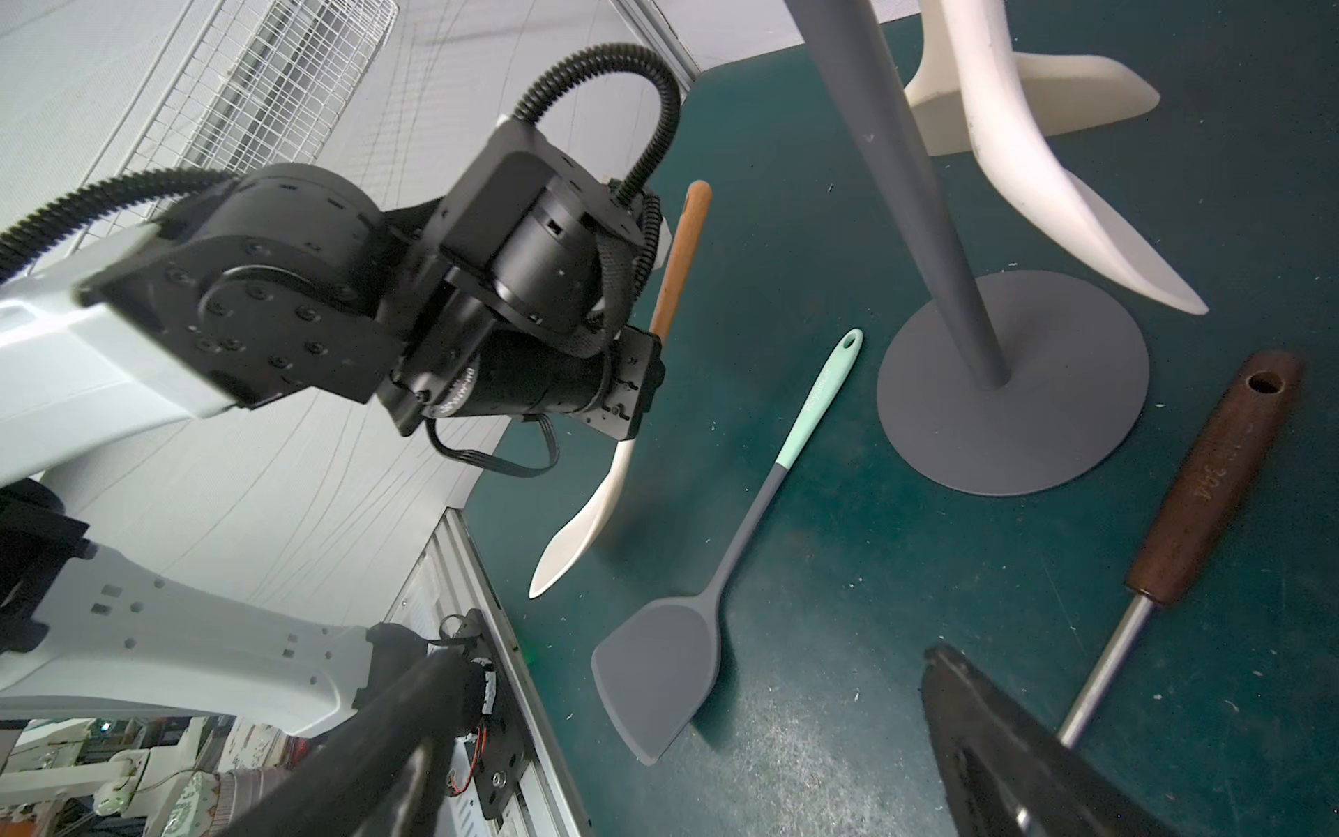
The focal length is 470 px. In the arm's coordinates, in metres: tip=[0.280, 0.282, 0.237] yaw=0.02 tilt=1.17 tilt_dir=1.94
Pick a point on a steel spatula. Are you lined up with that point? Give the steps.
Steel spatula: pixel (1217, 478)
Spot straight below the gripper: (959, 720)
Gap right in the picture ≈ 0.132 m
Gap up in the picture ≈ 0.081 m
Picture right, in the arm's axes = (cos(yaw), sin(yaw)) = (cos(0.02), sin(0.02)) = (1.000, 0.020)
Picture up, in the arm's axes = (-sin(yaw), cos(yaw)) = (-0.020, 1.000)
Move = gap right × picture right + gap up × picture up = 0.132 × (1.000, 0.020) + 0.081 × (-0.020, 1.000) = (0.130, 0.084) m
New position = tip + move = (0.280, 0.282) + (0.130, 0.084) = (0.410, 0.366) m
Distance to move = √(0.130² + 0.084²) = 0.155 m
Lined up (within 0.02 m)? 0.155 ≥ 0.02, so no
